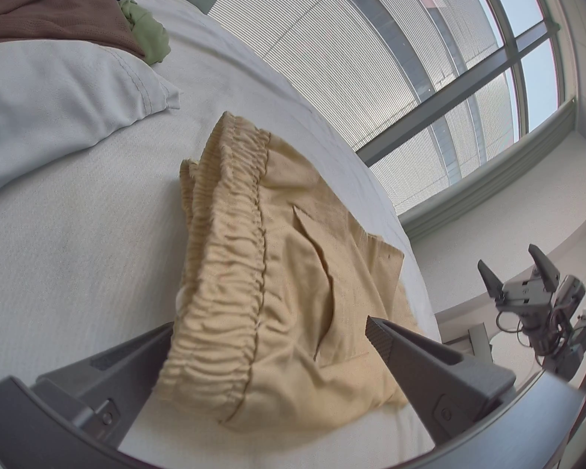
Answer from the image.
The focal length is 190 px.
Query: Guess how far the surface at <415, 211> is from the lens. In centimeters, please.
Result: 156.1 centimeters
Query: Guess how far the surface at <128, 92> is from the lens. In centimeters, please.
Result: 8.7 centimeters
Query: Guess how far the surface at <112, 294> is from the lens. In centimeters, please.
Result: 6.6 centimeters
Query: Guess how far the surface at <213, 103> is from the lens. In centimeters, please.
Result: 20.0 centimeters
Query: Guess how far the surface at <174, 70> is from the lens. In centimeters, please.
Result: 17.1 centimeters
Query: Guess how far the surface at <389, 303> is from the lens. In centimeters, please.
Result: 28.4 centimeters
